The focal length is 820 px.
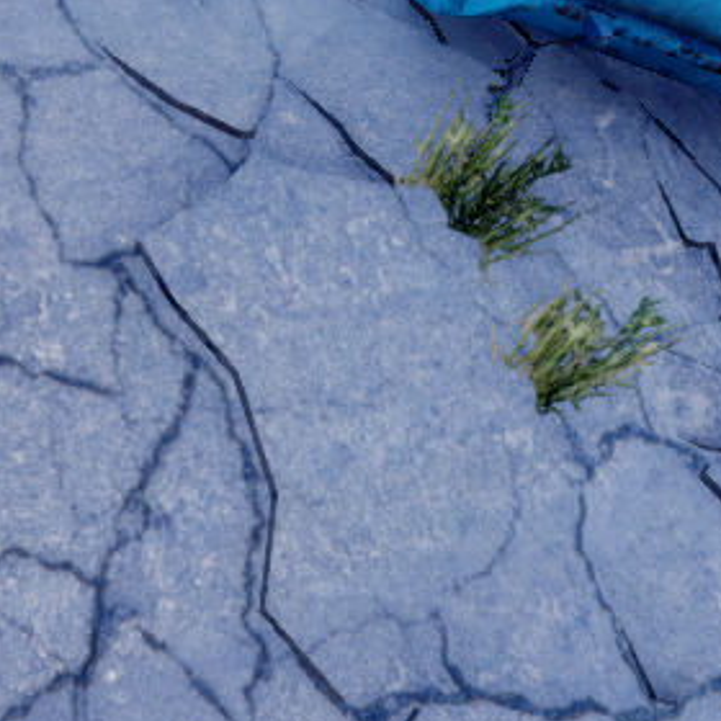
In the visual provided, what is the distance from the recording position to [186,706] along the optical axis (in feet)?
6.56

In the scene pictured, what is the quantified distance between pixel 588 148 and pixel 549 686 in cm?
246

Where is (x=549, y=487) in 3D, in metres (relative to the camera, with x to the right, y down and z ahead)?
(0.60, 0.41, 2.88)

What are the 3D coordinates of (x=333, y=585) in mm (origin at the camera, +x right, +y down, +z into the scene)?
(-89, 601, 2286)

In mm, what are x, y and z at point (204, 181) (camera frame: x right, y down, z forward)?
(-567, -645, 2861)

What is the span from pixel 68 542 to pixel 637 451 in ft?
6.72

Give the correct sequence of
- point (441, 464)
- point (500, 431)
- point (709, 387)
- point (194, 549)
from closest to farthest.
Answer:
point (194, 549)
point (441, 464)
point (500, 431)
point (709, 387)

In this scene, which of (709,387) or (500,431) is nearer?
(500,431)

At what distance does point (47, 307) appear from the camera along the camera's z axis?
2329 millimetres

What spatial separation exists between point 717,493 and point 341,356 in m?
1.50

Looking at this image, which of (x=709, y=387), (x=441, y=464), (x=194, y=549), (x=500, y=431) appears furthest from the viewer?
(x=709, y=387)

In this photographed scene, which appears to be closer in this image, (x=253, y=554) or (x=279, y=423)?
(x=253, y=554)

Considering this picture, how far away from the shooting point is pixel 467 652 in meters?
2.42

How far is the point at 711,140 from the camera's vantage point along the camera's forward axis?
457 cm

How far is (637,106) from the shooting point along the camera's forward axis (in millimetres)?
4416

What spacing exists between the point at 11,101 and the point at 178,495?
1.49 m

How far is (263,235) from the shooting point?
8.96 feet

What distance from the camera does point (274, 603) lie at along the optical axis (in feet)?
7.12

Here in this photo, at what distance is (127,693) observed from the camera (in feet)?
6.39

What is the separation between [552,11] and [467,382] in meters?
1.54

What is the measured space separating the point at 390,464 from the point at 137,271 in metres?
0.99

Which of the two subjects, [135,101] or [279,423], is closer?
[279,423]

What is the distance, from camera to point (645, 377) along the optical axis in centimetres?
339
